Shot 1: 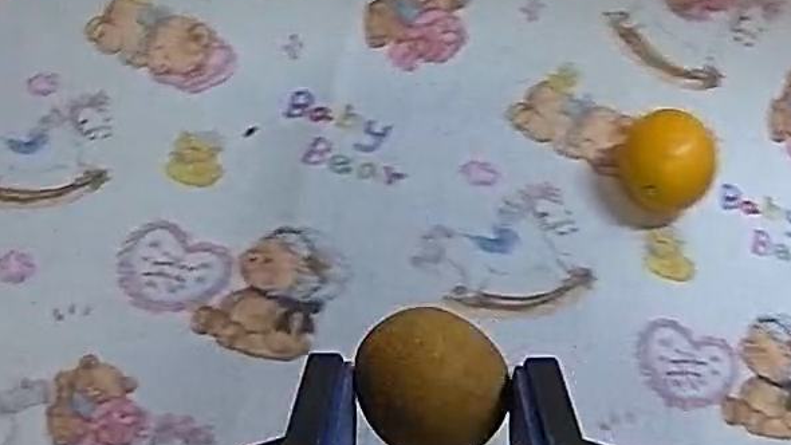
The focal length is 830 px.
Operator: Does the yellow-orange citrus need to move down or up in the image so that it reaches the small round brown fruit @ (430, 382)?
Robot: down
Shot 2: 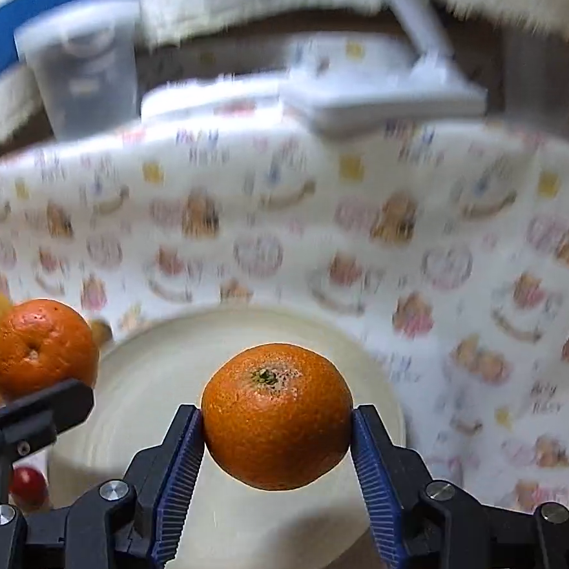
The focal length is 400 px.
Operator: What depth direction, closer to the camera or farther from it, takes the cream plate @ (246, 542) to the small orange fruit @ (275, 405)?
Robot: closer
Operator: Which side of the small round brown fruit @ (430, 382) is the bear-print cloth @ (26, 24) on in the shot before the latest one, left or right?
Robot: left
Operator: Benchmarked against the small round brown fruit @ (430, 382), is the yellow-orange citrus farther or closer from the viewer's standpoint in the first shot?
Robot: farther
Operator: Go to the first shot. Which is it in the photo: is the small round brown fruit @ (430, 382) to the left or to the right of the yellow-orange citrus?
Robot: left
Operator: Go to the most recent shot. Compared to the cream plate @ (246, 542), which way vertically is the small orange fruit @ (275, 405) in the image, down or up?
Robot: up
